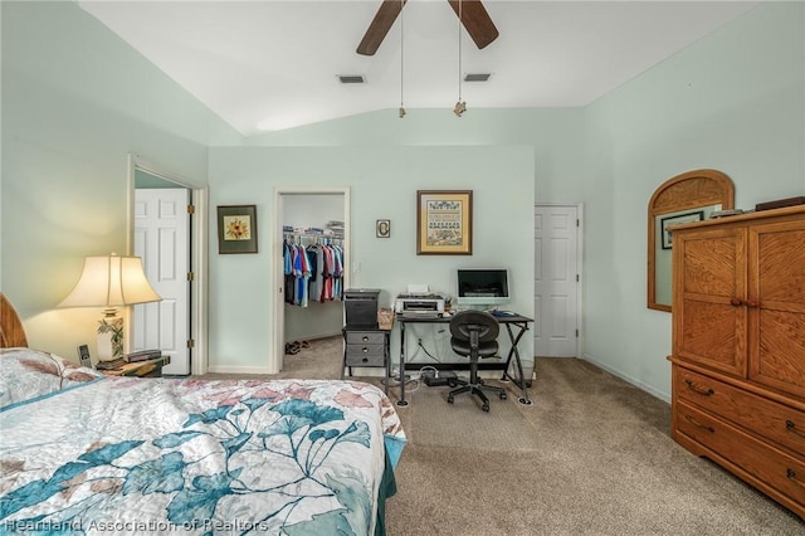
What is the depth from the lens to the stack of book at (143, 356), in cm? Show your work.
Edge pixels: (125, 358), (162, 353)
Physical span parallel to the image plane ≈ 25.9 cm
Apparent span = sqrt((162 - 125)^2 + (358 - 353)^2) = 37 px
Focal length ≈ 310 px
Depth = focal length * physical span / apparent span = 310 * 25.9 / 37 = 217.0 cm
